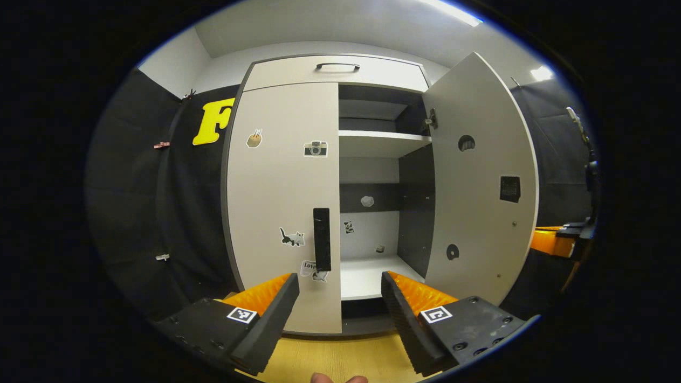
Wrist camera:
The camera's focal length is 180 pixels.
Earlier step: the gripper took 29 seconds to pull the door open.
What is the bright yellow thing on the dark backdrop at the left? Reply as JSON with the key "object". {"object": "letter F"}
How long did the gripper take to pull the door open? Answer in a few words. 29 seconds
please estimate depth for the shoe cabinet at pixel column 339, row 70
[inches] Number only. 14.0
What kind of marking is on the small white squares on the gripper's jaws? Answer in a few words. Black-and-white square marker patterns
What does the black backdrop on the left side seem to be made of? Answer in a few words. Fabric
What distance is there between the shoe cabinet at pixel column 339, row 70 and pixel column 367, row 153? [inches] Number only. 13.5
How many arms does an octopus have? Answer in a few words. Eight arms
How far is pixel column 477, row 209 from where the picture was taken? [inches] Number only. 9.5
